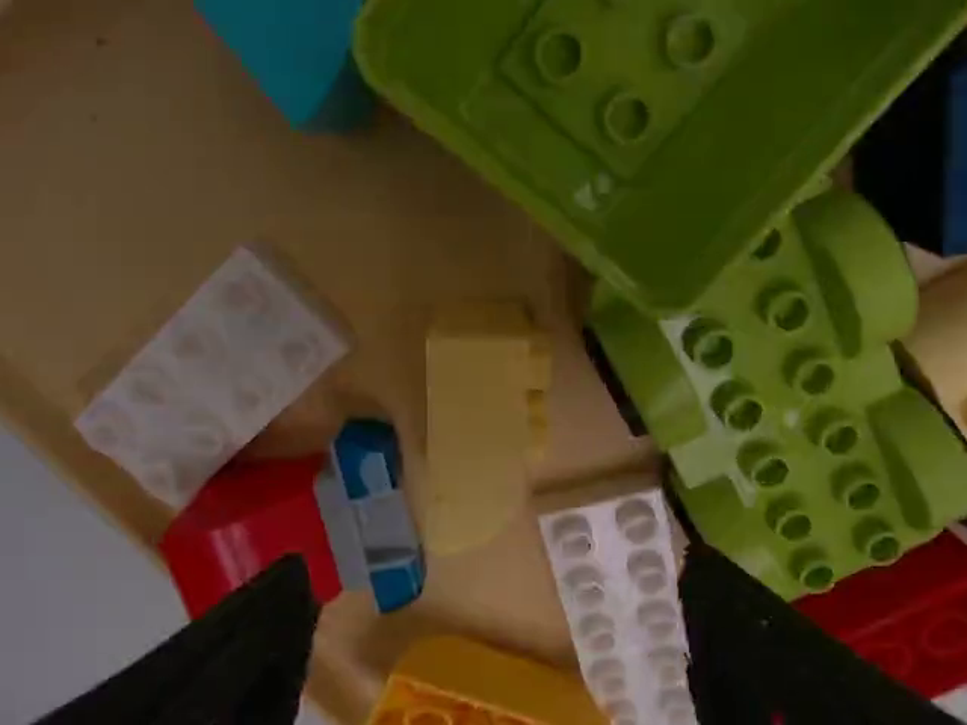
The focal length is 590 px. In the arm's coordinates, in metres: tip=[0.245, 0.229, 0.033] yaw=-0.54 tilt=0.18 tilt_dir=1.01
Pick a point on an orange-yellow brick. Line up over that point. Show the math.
Orange-yellow brick: pixel (454, 698)
Going straight down, the gripper lands at: (498, 497)
Offset right in the picture ≈ -0.012 m
Offset up in the picture ≈ -0.066 m
Picture right, in the arm's axes = (cos(yaw), sin(yaw)) = (cos(-0.54), sin(-0.54)) = (0.858, -0.514)
Picture up, in the arm's axes = (-sin(yaw), cos(yaw)) = (0.514, 0.858)
Move = offset right * picture right + offset up * picture up = -0.012 * (0.858, -0.514) + (-0.066) * (0.514, 0.858) = (-0.044, -0.050) m
New position = tip + move = (0.245, 0.229) + (-0.044, -0.050) = (0.201, 0.179) m
Distance to move = sqrt((-0.044)^2 + (-0.050)^2) = 0.067 m
Already lined up (within 0.02 m)? 0.067 >= 0.02, so no
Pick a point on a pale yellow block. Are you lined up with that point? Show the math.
Pale yellow block: pixel (475, 432)
Going straight down, the gripper lands at: (498, 497)
Offset right in the picture ≈ -0.004 m
Offset up in the picture ≈ 0.015 m
Picture right, in the arm's axes = (cos(yaw), sin(yaw)) = (cos(-0.54), sin(-0.54)) = (0.858, -0.514)
Picture up, in the arm's axes = (-sin(yaw), cos(yaw)) = (0.514, 0.858)
Move = offset right * picture right + offset up * picture up = -0.004 * (0.858, -0.514) + 0.015 * (0.514, 0.858) = (0.004, 0.015) m
New position = tip + move = (0.245, 0.229) + (0.004, 0.015) = (0.249, 0.244) m
Distance to move = sqrt(0.004^2 + 0.015^2) = 0.016 m
Lined up (within 0.02 m)? 0.016 < 0.02, so yes
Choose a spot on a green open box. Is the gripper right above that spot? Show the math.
Green open box: pixel (621, 138)
Going straight down, the gripper lands at: (498, 497)
Offset right in the picture ≈ 0.023 m
Offset up in the picture ≈ 0.070 m
Picture right, in the arm's axes = (cos(yaw), sin(yaw)) = (cos(-0.54), sin(-0.54)) = (0.858, -0.514)
Picture up, in the arm's axes = (-sin(yaw), cos(yaw)) = (0.514, 0.858)
Move = offset right * picture right + offset up * picture up = 0.023 * (0.858, -0.514) + 0.070 * (0.514, 0.858) = (0.056, 0.048) m
New position = tip + move = (0.245, 0.229) + (0.056, 0.048) = (0.301, 0.277) m
Distance to move = sqrt(0.056^2 + 0.048^2) = 0.074 m
Lined up (within 0.02 m)? 0.074 >= 0.02, so no
